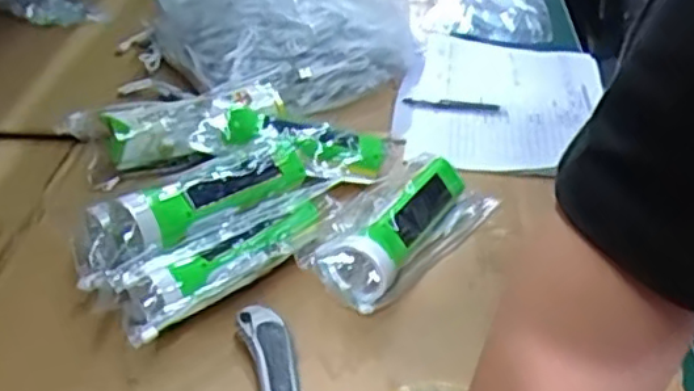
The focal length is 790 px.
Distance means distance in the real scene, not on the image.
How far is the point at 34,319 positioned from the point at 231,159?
0.206 m

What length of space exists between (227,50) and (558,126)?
0.372 meters

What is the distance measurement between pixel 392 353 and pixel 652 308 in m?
0.336

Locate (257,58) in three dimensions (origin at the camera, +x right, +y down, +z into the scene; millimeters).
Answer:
(-96, -148, 867)

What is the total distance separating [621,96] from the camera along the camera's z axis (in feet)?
0.990

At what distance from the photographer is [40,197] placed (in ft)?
2.607

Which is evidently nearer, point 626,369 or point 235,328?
point 626,369

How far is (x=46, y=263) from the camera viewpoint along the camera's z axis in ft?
2.262

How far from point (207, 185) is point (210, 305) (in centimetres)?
10.4

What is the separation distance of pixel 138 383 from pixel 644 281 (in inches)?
15.83

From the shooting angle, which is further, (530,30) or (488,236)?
(530,30)

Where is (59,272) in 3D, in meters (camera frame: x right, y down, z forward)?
(-0.243, 0.066, 0.680)

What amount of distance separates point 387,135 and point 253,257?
0.251 m

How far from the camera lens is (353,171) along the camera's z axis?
756 mm

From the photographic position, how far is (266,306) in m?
0.617

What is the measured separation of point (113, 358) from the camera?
0.587 metres

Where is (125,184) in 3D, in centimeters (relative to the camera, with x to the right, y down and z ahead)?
(-21.8, -1.0, 78.9)

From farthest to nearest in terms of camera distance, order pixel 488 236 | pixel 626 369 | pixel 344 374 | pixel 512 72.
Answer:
pixel 512 72 → pixel 488 236 → pixel 344 374 → pixel 626 369

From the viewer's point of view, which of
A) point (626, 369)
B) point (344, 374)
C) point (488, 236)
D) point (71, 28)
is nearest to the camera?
point (626, 369)

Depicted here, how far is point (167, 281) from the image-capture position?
1.957 feet

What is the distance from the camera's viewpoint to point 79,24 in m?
1.103

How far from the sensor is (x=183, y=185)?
656 millimetres

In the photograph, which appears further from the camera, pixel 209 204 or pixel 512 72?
pixel 512 72
